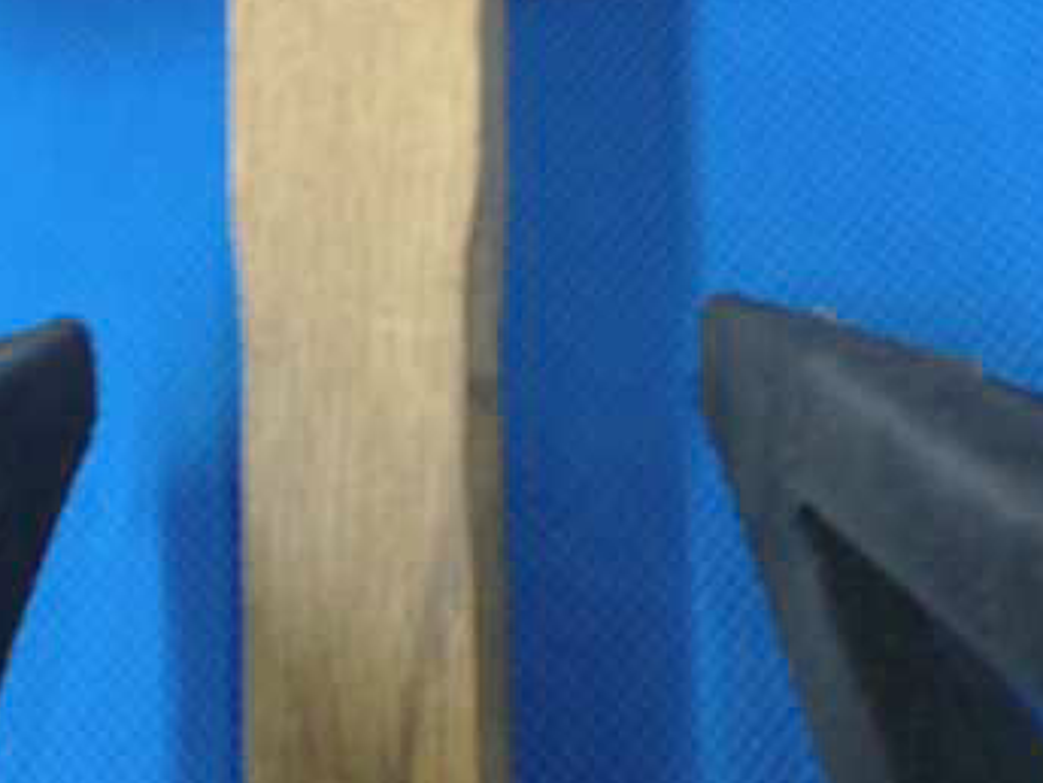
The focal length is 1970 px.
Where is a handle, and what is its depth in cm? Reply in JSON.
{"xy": [368, 98], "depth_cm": 15.1}
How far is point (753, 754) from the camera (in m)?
0.132
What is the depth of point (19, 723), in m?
0.142
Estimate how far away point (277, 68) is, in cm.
15.4
